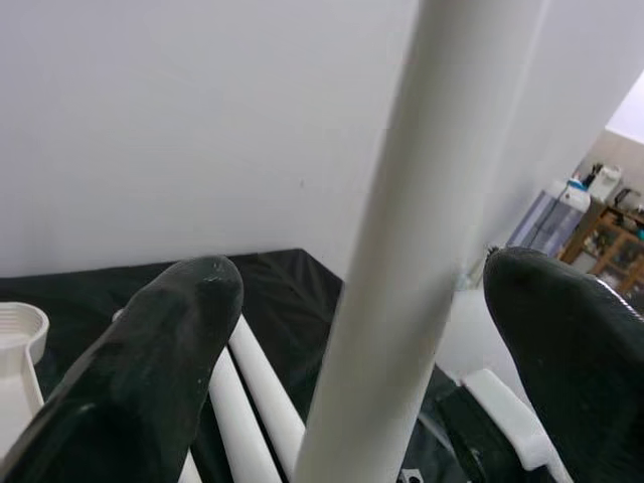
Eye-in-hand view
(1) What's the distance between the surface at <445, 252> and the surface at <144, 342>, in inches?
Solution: 2.4 in.
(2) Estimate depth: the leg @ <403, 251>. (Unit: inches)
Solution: 3.4 in.
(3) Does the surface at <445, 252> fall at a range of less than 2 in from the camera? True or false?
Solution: False.
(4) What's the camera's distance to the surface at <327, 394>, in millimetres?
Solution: 102 mm.
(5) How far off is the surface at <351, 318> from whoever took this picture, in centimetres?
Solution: 9.7 cm.
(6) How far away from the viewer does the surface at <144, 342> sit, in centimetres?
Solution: 6.3 cm.
